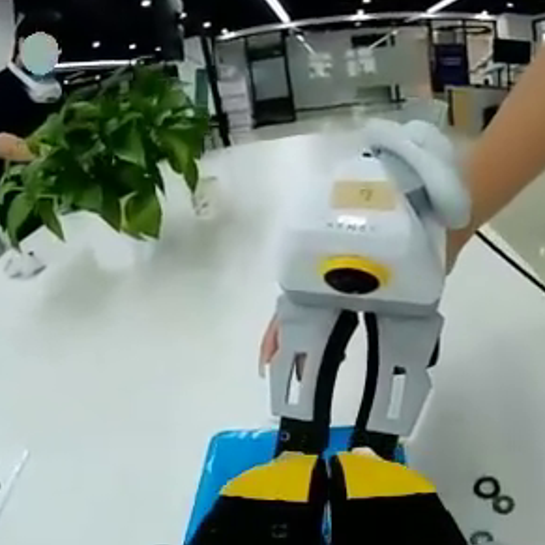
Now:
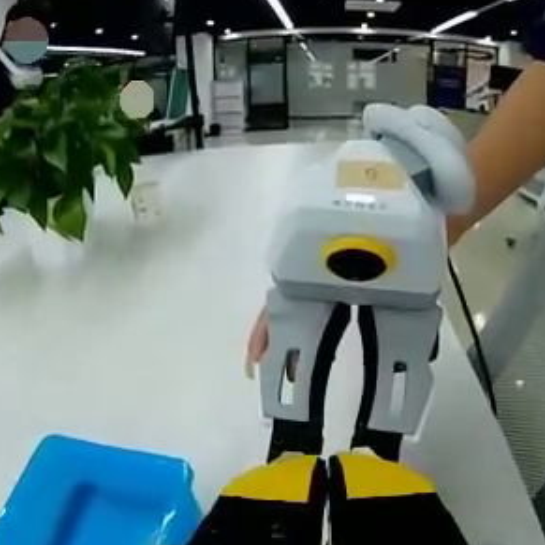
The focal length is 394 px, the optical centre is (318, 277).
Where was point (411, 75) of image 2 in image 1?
[411, 57]
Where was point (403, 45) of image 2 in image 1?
[400, 28]
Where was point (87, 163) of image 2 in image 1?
[152, 160]
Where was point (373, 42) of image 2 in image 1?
[370, 27]
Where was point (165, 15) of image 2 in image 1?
[178, 18]
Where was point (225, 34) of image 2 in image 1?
[222, 34]
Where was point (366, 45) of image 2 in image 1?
[363, 31]
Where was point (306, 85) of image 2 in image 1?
[307, 76]
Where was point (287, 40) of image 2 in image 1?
[285, 33]
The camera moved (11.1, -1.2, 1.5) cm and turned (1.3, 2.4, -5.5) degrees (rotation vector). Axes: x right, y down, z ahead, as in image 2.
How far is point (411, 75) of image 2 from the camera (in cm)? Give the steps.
Match in image 1: (411, 57)
Lens distortion: too large to triangulate
Estimated depth ~ 500.5 cm
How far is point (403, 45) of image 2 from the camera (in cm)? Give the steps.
Match in image 1: (400, 28)
Lens distortion: too large to triangulate
Estimated depth ~ 483.2 cm
